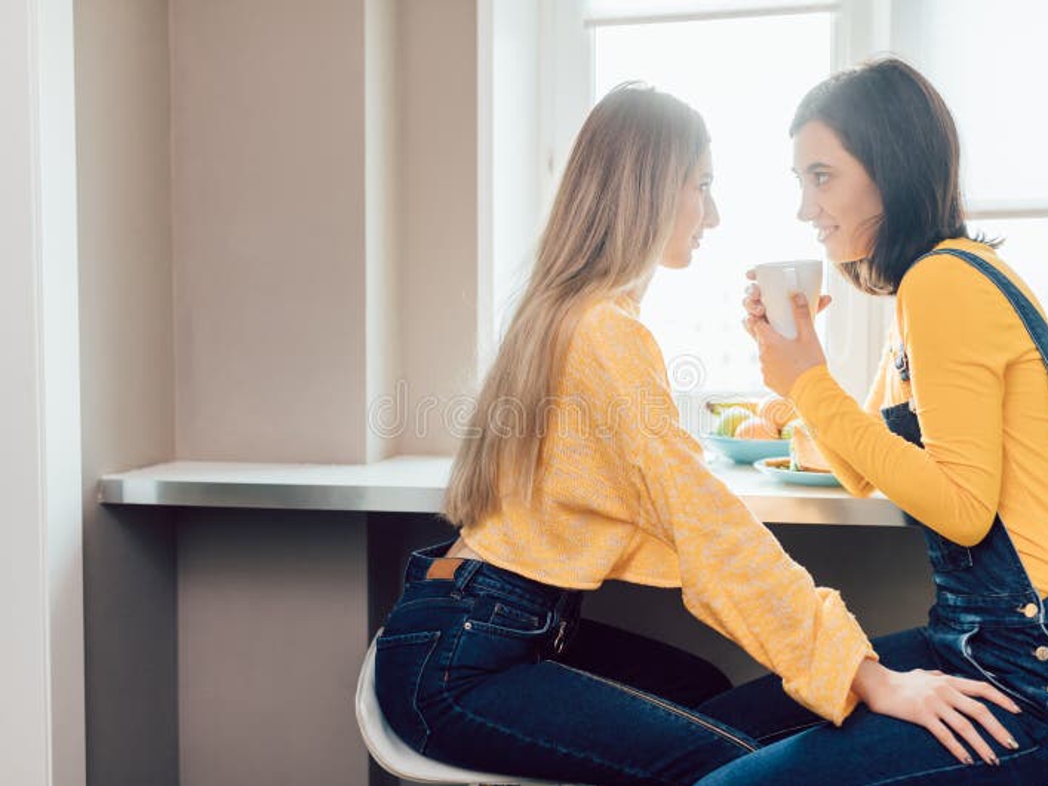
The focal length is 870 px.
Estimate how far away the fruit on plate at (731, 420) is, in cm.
144.7
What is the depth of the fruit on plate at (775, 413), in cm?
142.5
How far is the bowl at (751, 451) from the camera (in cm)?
139.6
